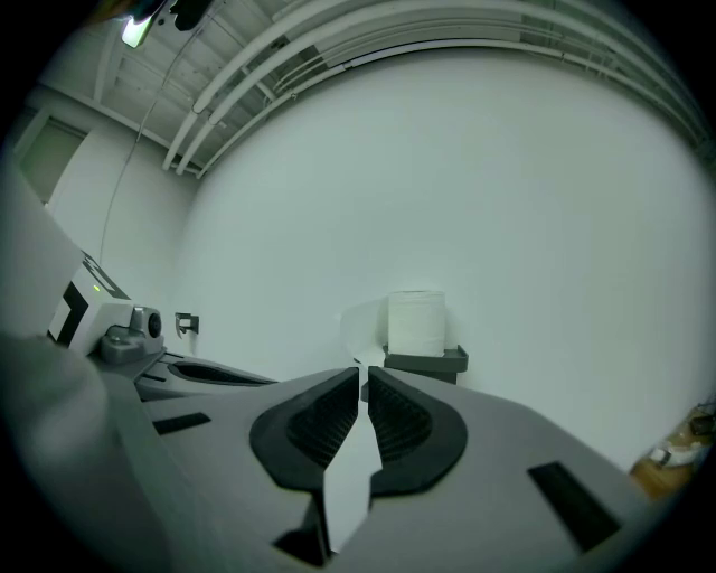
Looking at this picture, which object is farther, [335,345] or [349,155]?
[349,155]

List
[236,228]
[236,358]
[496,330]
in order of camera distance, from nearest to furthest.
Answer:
[496,330]
[236,358]
[236,228]

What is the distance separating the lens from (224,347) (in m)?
0.550

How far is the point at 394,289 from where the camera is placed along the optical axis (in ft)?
1.080

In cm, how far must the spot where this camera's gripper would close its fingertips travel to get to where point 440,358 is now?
15.3

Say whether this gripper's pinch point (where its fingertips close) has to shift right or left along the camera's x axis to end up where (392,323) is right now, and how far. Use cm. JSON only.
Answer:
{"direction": "right", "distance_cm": 5.7}

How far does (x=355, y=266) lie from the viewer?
371 millimetres

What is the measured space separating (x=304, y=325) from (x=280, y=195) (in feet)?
1.566

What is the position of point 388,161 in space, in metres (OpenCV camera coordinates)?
(0.078, -0.325, 0.387)

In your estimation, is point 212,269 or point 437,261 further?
point 212,269

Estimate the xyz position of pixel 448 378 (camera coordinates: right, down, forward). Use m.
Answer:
(0.158, 0.168, 0.258)

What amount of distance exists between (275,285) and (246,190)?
0.612 metres

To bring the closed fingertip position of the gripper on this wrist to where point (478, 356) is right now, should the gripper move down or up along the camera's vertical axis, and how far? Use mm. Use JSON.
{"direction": "down", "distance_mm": 76}

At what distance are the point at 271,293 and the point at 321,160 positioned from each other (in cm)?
47.0

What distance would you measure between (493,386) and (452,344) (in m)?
0.115

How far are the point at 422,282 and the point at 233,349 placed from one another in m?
0.671

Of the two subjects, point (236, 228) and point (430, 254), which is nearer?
point (430, 254)

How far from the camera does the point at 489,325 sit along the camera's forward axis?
0.253 meters

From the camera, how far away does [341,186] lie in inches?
16.99

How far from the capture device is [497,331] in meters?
0.245

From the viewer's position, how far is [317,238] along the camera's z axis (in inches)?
16.90

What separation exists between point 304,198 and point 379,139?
29.5cm

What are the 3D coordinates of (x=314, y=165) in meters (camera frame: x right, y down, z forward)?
(-0.153, -0.411, 0.502)

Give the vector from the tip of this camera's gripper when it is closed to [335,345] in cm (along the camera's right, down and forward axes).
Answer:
(-4.7, 8.2, 25.3)

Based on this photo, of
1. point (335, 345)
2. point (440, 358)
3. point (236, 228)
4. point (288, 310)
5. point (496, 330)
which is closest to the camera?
point (440, 358)

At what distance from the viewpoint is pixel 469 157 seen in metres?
0.306

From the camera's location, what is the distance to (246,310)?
510 mm
